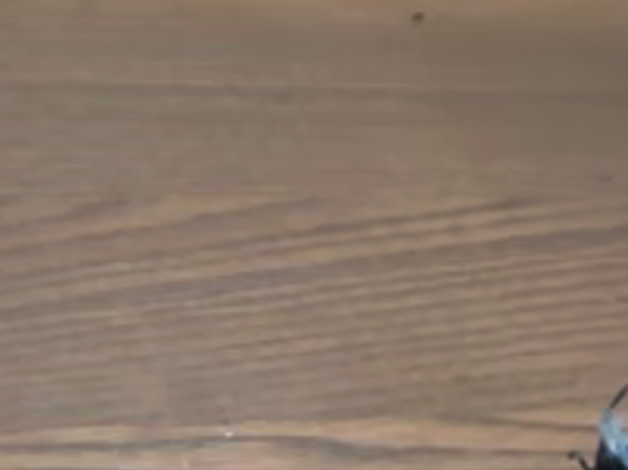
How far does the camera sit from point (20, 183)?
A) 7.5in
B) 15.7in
B) 15.7in
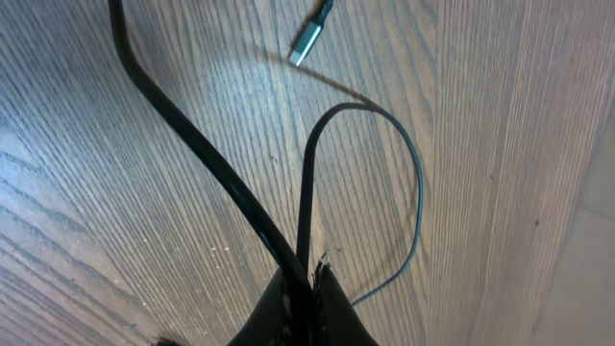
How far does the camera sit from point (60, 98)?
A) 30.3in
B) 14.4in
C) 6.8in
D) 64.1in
C) 6.8in
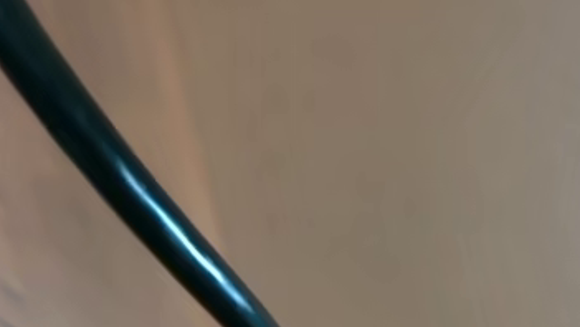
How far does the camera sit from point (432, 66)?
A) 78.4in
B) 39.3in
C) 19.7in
C) 19.7in
